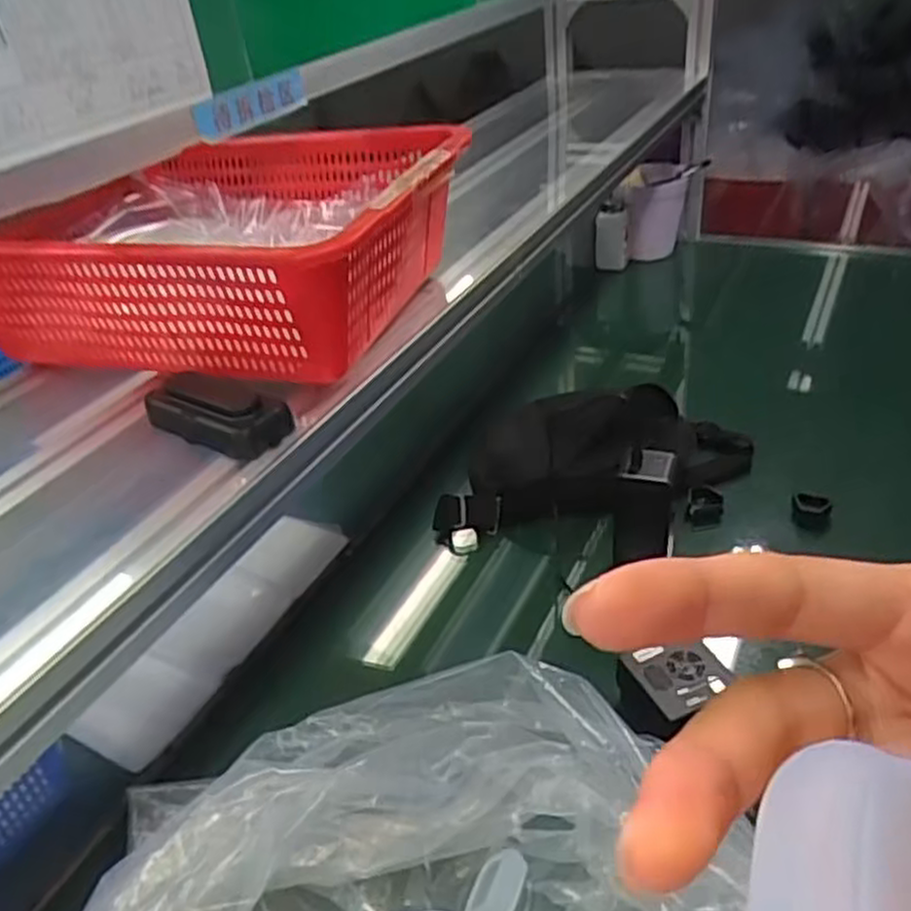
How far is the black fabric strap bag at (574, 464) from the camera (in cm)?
92.4
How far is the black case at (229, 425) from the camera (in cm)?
52.2
